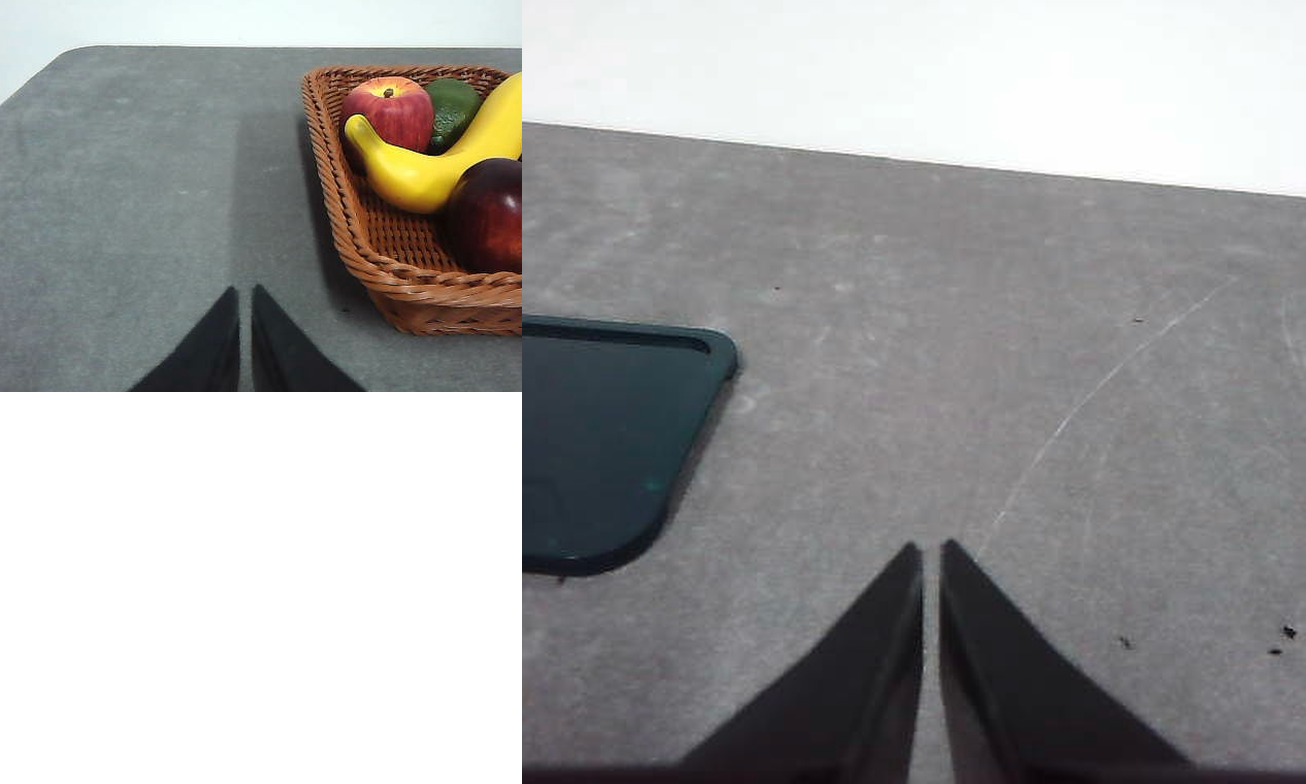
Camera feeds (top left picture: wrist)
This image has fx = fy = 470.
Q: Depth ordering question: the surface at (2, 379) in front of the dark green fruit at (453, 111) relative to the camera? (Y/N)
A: Y
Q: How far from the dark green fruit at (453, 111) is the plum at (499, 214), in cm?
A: 13.6
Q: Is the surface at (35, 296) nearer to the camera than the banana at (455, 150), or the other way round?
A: surface at (35, 296)
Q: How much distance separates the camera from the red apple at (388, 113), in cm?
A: 33.5
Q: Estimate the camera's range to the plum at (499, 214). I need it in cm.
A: 26.5
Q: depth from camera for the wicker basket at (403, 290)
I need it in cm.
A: 21.1
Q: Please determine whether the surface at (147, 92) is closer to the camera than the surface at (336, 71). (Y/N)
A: N
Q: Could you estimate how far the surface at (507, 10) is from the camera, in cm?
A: 67.7
